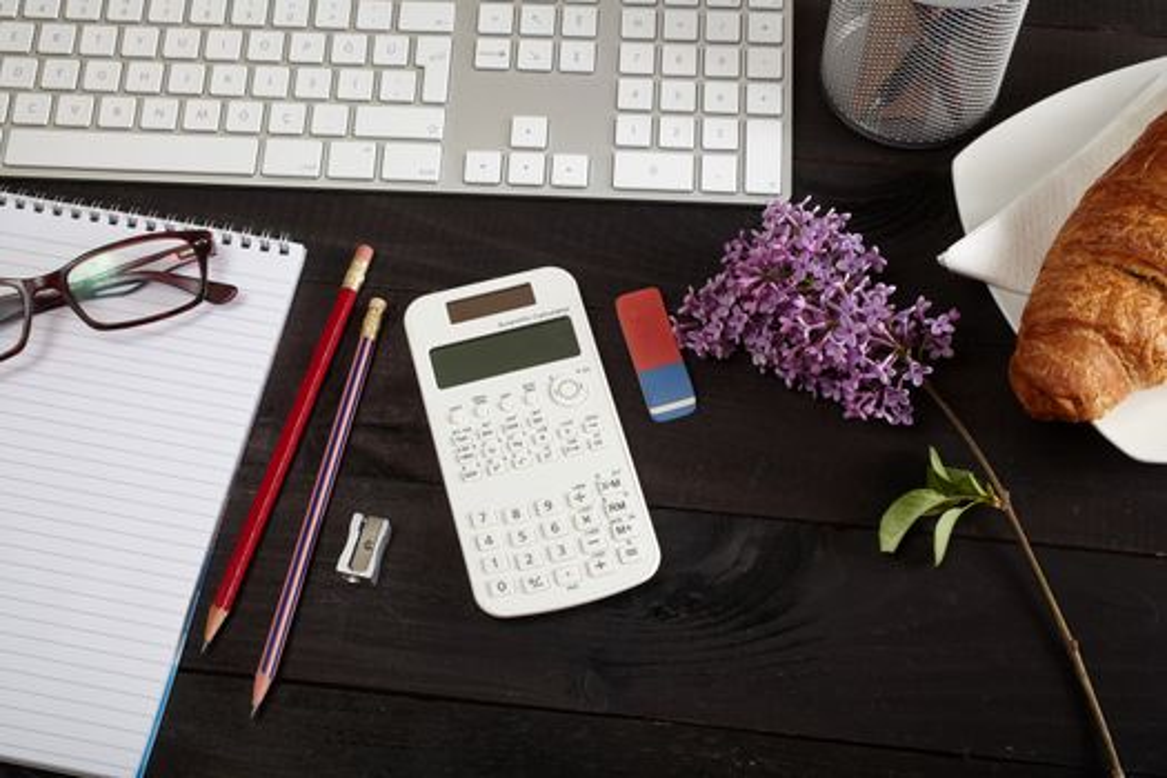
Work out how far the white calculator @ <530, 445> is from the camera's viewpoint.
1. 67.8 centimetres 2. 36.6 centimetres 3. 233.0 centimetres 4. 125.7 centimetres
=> 1. 67.8 centimetres
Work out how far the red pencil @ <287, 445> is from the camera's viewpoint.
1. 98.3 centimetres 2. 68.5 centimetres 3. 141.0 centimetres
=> 2. 68.5 centimetres
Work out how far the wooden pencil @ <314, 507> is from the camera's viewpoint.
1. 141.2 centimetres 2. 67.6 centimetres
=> 2. 67.6 centimetres
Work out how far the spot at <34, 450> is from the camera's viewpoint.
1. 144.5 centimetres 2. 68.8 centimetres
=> 2. 68.8 centimetres
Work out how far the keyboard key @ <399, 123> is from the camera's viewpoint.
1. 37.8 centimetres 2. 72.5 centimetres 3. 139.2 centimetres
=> 2. 72.5 centimetres
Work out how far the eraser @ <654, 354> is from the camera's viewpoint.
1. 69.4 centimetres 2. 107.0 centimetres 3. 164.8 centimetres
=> 1. 69.4 centimetres
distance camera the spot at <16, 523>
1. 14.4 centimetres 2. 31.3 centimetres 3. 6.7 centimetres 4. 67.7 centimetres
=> 4. 67.7 centimetres
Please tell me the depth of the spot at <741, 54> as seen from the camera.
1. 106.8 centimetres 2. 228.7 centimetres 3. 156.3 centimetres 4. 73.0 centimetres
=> 4. 73.0 centimetres
